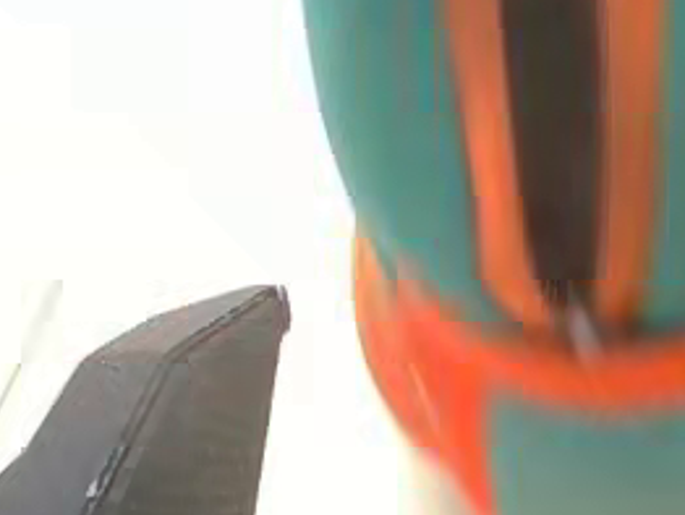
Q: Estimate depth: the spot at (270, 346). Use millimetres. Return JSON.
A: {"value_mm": 101}
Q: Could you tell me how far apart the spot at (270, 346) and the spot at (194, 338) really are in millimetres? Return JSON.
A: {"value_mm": 17}
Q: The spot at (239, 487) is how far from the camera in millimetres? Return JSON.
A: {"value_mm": 91}
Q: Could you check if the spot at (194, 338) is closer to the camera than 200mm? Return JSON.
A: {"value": true}
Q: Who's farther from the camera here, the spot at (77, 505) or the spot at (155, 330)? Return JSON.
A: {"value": "spot at (155, 330)"}
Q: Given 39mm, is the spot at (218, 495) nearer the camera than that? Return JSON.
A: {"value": false}
